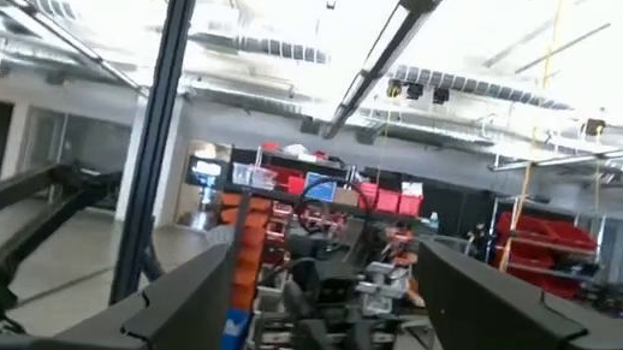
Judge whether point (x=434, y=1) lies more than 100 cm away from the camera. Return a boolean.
true
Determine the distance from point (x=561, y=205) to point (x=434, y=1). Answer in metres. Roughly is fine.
Around 4.14 m.
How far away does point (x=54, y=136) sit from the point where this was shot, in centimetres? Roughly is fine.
Looks like 455 cm.
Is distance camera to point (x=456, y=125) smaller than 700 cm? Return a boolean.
true
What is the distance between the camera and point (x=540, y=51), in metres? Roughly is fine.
Depth: 3.68 m.
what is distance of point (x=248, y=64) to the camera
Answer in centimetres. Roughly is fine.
Depth: 449 cm.
